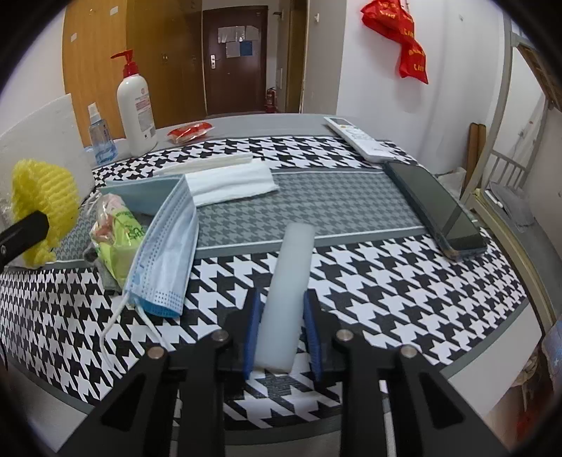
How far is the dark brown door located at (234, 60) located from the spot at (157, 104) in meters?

Straight line: 2.217 m.

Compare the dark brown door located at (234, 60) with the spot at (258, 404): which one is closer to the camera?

The spot at (258, 404) is nearer.

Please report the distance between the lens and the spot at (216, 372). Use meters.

The camera is 0.060 m from the spot at (216, 372).

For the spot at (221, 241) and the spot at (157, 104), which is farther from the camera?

The spot at (157, 104) is the more distant one.

